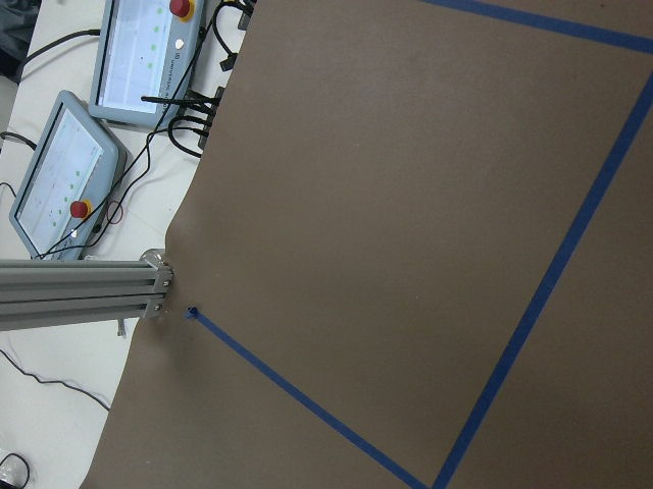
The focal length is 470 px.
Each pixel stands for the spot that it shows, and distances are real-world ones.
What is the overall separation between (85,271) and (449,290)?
359 mm

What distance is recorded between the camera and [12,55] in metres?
1.07

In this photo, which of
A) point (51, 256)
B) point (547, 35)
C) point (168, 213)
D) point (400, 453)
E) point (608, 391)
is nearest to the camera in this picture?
point (608, 391)

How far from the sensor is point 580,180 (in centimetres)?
35.7

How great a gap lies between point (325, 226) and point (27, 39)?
38.33 inches

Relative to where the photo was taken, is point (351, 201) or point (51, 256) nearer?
point (351, 201)

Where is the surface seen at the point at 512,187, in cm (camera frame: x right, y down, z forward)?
(15.0, -4.5, 38.2)

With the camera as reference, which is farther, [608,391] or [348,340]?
[348,340]

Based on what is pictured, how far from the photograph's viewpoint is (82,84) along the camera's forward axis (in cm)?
87.6

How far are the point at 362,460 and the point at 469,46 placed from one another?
15.17 inches

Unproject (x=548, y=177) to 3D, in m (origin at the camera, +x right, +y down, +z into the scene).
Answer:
(0.173, -0.051, 0.369)

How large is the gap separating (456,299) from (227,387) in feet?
0.92

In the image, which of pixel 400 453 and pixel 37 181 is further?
pixel 37 181

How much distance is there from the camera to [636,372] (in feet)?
1.09

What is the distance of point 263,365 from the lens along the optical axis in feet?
1.65

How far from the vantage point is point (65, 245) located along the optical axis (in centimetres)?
82.9

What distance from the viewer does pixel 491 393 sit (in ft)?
1.26

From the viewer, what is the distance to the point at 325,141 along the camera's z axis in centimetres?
47.6

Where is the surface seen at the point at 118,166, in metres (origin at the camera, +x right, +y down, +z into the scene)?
(-0.345, -0.127, 0.778)

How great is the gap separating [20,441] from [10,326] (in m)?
0.68

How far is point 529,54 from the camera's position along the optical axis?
380 mm

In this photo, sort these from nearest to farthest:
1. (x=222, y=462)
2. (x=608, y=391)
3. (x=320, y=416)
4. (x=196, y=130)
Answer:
(x=608, y=391) → (x=320, y=416) → (x=222, y=462) → (x=196, y=130)

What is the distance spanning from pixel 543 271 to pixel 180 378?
0.42 m
